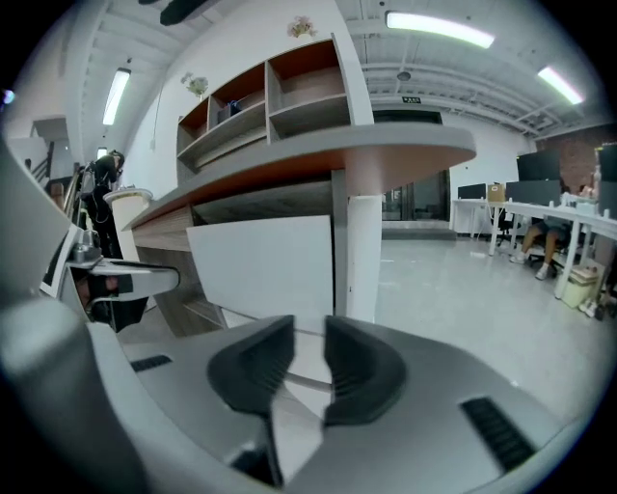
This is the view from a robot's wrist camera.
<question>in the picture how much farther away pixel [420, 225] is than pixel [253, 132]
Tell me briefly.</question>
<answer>It's 1.50 m deeper.</answer>
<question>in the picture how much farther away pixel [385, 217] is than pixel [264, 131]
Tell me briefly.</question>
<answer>It's 1.88 m deeper.</answer>
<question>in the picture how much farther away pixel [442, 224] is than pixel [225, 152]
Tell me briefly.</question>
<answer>It's 1.30 m deeper.</answer>
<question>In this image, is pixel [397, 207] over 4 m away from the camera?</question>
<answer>no</answer>
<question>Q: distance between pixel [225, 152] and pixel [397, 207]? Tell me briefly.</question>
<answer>~2.42 m</answer>
